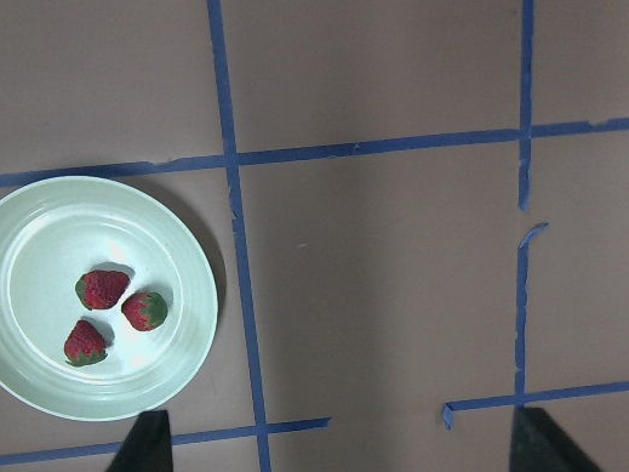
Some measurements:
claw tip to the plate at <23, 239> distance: 0.366 m
